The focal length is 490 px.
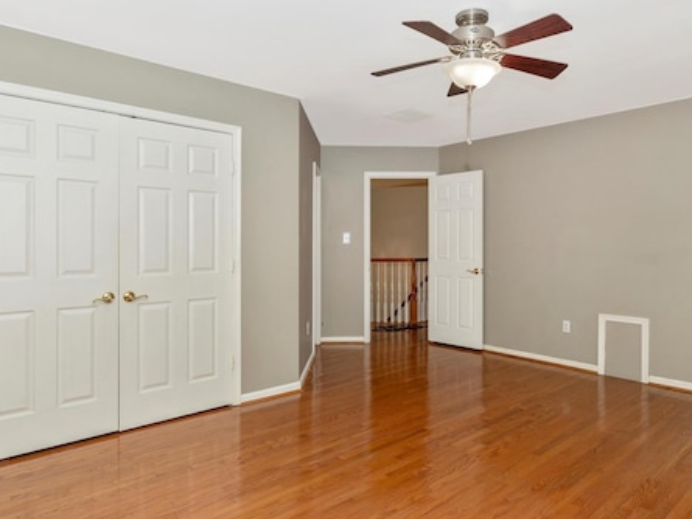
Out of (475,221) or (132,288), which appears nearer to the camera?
(132,288)

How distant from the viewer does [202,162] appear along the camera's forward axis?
12.5ft

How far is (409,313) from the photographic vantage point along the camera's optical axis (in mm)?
7776

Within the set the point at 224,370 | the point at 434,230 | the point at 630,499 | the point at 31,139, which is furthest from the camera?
the point at 434,230

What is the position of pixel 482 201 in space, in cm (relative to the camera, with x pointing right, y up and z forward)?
(165, 70, 577)

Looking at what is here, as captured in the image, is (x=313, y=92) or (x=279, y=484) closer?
(x=279, y=484)

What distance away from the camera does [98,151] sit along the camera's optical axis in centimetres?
336

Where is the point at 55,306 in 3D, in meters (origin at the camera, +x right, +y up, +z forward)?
(-1.81, -0.30, 3.23)

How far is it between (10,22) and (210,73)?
1.20 metres

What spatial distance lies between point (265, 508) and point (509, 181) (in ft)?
14.4

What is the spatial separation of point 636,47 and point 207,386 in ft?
12.7

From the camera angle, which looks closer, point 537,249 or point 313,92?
point 313,92

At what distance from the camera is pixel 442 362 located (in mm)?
5335

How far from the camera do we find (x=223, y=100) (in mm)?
3883

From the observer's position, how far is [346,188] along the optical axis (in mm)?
6407

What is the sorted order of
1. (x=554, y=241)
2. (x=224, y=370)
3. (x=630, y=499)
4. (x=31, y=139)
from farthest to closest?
1. (x=554, y=241)
2. (x=224, y=370)
3. (x=31, y=139)
4. (x=630, y=499)

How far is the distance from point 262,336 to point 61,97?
2.21m

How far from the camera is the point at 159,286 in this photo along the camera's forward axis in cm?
365

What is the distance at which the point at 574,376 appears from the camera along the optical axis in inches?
184

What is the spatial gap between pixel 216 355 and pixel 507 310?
131 inches

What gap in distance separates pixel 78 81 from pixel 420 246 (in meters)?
7.74

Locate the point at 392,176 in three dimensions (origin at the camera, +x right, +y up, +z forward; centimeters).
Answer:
(62, 109, 636)

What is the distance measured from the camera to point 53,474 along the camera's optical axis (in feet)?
9.50
